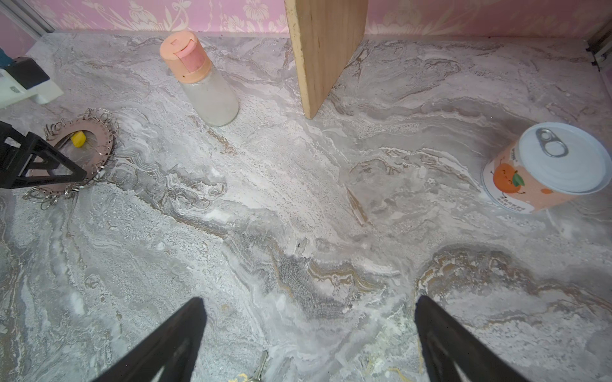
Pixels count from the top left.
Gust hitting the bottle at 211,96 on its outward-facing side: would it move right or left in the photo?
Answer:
right
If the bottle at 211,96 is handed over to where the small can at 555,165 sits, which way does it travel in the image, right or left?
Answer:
right
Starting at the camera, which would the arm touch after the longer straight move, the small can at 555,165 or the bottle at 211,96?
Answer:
the bottle
